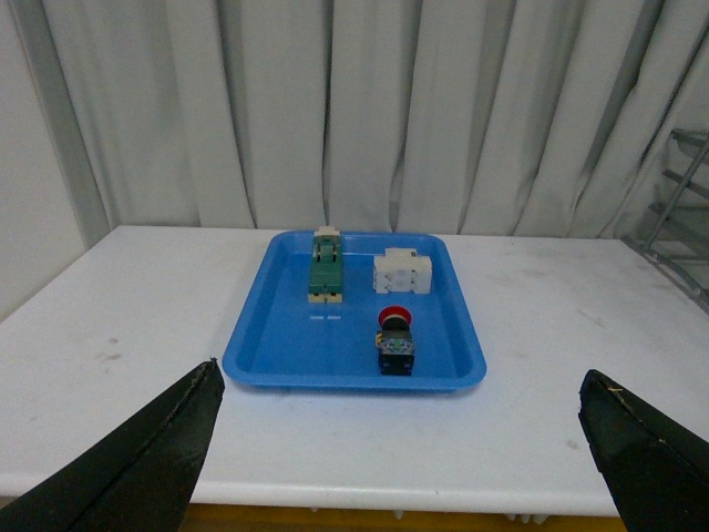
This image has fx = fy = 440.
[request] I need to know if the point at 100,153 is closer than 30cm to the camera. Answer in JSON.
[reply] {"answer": false}
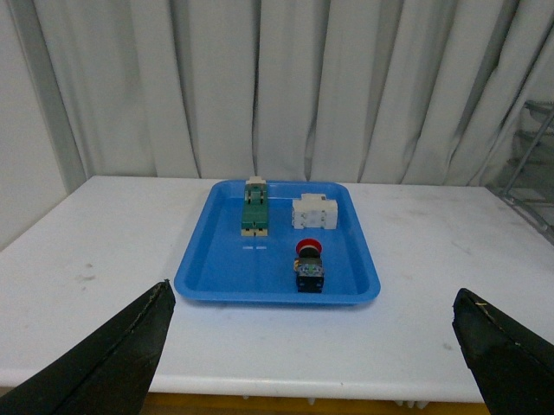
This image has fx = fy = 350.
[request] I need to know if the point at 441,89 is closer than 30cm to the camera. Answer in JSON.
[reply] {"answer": false}
